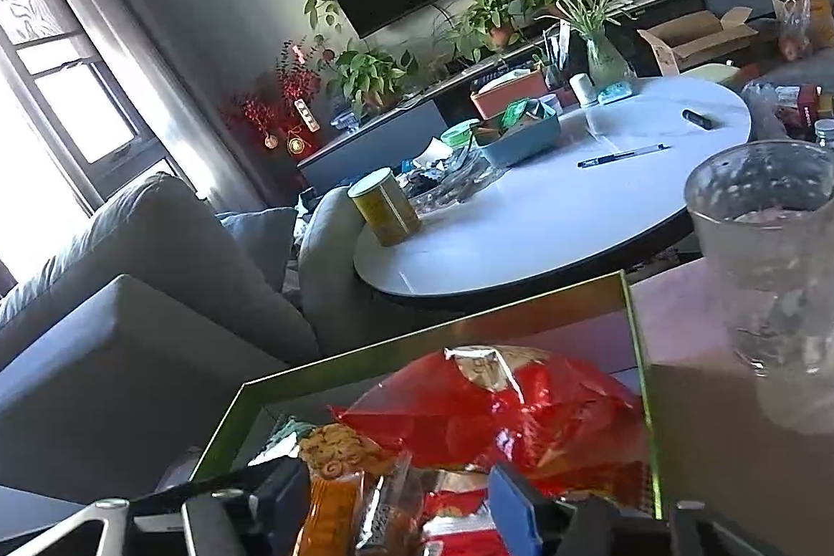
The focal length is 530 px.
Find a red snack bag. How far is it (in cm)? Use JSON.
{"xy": [550, 415], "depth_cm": 19.2}
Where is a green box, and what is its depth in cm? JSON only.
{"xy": [582, 321], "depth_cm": 28.0}
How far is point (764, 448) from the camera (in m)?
0.207
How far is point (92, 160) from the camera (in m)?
1.739
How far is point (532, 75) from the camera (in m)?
1.026
